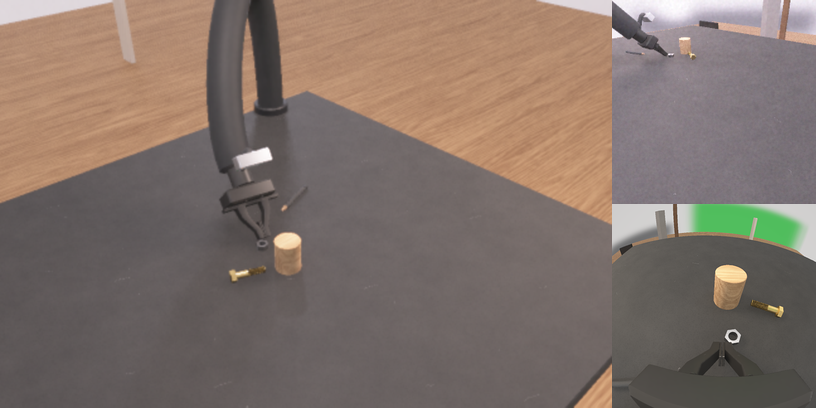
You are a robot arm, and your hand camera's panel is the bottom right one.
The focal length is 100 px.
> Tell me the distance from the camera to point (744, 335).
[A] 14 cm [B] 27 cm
[A] 14 cm
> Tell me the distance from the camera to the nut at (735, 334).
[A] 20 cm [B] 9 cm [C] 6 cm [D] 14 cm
[D] 14 cm
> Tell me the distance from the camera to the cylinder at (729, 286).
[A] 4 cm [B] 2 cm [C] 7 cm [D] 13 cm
[D] 13 cm
